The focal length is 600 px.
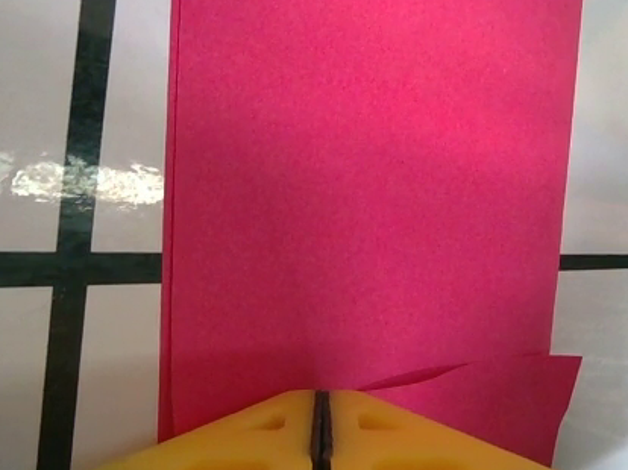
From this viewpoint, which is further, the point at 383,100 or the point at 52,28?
the point at 383,100

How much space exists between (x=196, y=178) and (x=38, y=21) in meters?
0.026

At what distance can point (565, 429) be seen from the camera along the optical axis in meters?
0.154

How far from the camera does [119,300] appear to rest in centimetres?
7.4

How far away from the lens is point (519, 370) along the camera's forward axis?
132mm

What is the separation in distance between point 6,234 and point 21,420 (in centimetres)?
2.2

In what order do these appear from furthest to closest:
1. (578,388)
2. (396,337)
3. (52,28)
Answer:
(578,388)
(396,337)
(52,28)

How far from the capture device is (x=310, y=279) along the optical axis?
0.093 metres

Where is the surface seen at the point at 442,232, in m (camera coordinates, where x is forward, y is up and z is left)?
(0.111, 0.001, -0.024)

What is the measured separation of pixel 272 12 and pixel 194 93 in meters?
0.016

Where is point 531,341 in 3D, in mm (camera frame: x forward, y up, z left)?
(136, -24, -49)

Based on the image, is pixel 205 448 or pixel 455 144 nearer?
pixel 205 448

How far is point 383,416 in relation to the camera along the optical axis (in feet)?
0.270

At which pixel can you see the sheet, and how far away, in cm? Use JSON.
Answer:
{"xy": [376, 135], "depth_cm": 9.7}

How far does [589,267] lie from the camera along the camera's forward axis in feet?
0.493

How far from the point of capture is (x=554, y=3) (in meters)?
0.125

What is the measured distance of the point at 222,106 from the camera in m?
0.079
